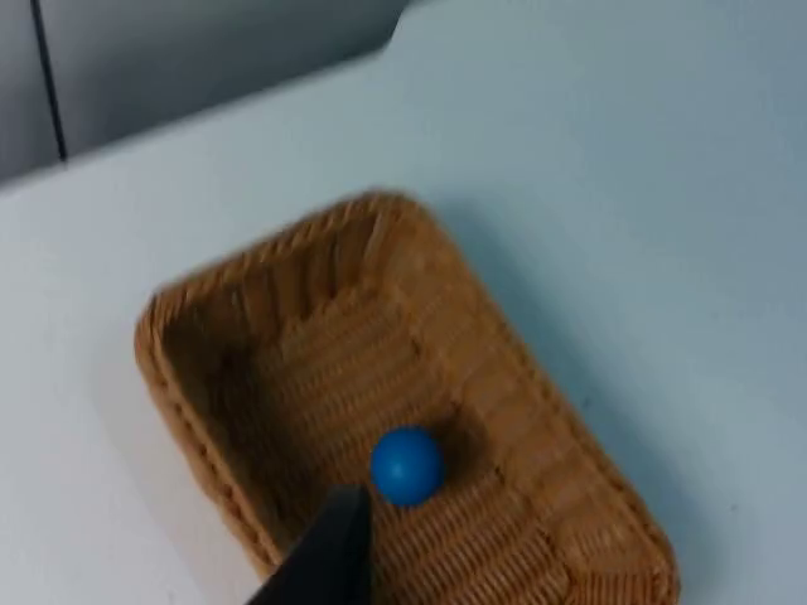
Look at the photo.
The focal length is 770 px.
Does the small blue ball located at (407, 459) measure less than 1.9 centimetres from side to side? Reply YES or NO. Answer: NO
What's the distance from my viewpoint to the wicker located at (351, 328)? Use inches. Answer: 20.3
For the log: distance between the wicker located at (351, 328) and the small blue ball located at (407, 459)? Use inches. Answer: 4.1
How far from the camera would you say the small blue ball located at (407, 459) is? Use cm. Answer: 45.5
